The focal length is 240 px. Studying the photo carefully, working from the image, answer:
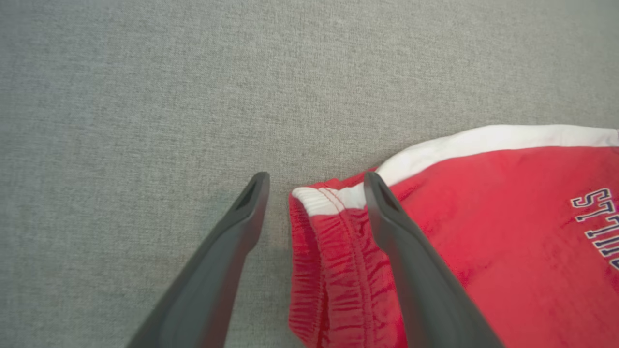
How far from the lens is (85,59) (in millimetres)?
131

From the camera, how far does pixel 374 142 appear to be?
152 millimetres

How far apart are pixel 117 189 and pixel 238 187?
64mm

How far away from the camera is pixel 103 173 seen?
12.4 centimetres

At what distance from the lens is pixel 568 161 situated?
169mm

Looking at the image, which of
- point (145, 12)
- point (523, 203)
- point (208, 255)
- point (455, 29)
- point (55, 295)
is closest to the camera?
point (208, 255)

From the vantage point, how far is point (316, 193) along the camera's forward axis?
0.431 feet

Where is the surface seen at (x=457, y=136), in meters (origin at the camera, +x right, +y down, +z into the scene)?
(0.101, -0.021, 0.158)

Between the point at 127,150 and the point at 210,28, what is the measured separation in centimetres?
8.9

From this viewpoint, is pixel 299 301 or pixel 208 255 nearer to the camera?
pixel 208 255

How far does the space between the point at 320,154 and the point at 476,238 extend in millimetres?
116

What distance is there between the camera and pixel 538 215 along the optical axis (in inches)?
6.37

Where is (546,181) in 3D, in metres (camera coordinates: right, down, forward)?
(0.175, 0.011, 0.165)

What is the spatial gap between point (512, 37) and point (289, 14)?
0.638 feet

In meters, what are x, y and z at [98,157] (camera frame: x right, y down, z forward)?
(-0.115, -0.005, 0.124)

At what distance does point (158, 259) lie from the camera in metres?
0.123

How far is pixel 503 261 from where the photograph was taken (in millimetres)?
152

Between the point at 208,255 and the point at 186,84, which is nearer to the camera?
the point at 208,255

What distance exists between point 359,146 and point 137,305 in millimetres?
153

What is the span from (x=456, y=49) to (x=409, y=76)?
0.174ft

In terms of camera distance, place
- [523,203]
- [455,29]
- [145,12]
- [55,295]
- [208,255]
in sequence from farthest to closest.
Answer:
[455,29] → [523,203] → [145,12] → [55,295] → [208,255]

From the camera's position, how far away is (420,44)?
0.566 feet

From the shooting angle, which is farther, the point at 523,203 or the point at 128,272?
the point at 523,203
